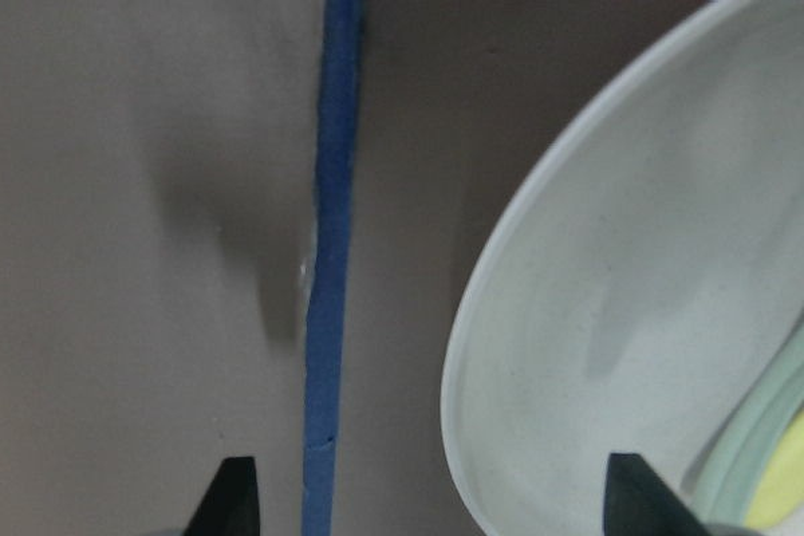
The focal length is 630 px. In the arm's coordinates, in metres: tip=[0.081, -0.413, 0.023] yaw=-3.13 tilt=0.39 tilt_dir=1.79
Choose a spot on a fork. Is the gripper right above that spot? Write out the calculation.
Fork: at (783, 476)
Where the gripper would land: (418, 397)
Error right in the image ≈ 0.112 m
Error up in the image ≈ -0.028 m
Image right, in the arm's axes = (cos(yaw), sin(yaw)) = (cos(-3.13), sin(-3.13)) = (-1.000, -0.012)
Image up, in the arm's axes = (-sin(yaw), cos(yaw)) = (0.012, -1.000)
Move = error right * image right + error up * image up = 0.112 * (-1.000, -0.012) + (-0.028) * (0.012, -1.000) = (-0.112, 0.027) m
Goal = tip + move = (0.081, -0.413) + (-0.112, 0.027) = (-0.031, -0.386) m
Length of the move = sqrt((-0.112)^2 + 0.027^2) = 0.115 m
Lined up (within 0.02 m)? 0.115 >= 0.02, so no
